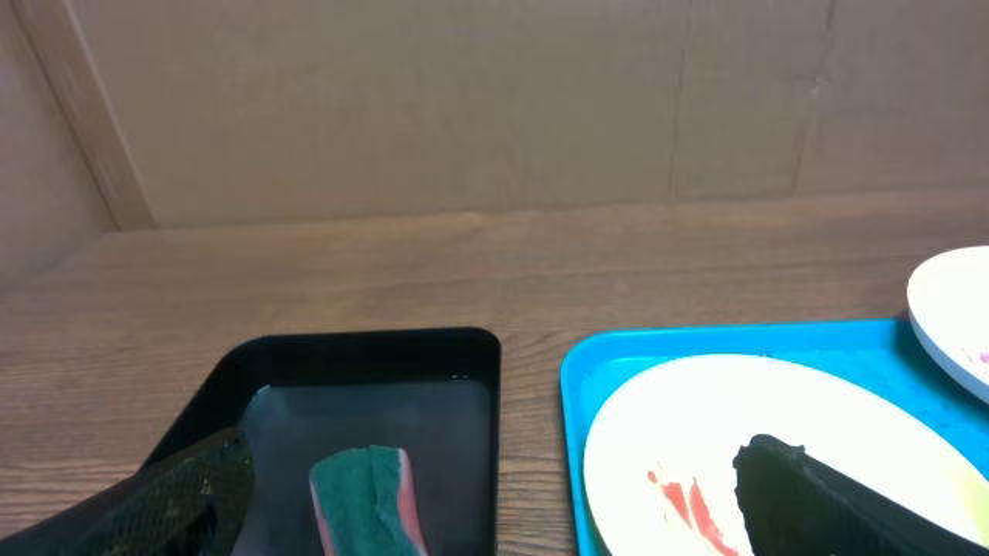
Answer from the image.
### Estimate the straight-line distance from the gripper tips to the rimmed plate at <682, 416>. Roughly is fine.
Approx. 24 centimeters.

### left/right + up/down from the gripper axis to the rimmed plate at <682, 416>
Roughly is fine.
Right 11 centimeters, then down 13 centimeters.

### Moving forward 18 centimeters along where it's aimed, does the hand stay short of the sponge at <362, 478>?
No.

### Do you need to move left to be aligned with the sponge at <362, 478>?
Yes.

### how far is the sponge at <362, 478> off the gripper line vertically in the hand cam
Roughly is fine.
Down 13 centimeters.

